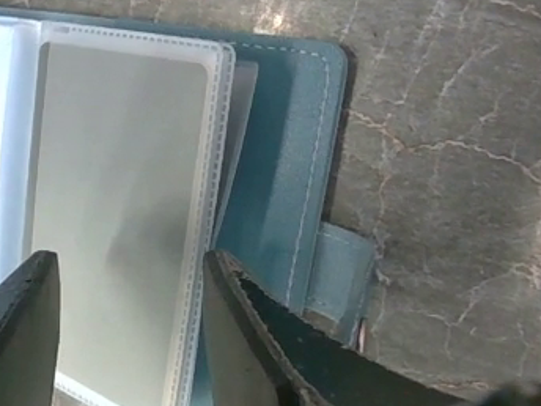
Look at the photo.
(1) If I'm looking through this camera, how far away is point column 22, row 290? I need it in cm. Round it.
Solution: 11 centimetres.
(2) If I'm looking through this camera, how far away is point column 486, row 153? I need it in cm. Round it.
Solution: 15 centimetres.
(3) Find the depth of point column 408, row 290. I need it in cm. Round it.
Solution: 16 centimetres.
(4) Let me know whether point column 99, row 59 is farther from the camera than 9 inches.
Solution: No.
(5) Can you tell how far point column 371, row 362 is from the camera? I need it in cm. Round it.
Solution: 9 centimetres.
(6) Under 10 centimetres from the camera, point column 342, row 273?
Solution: No.
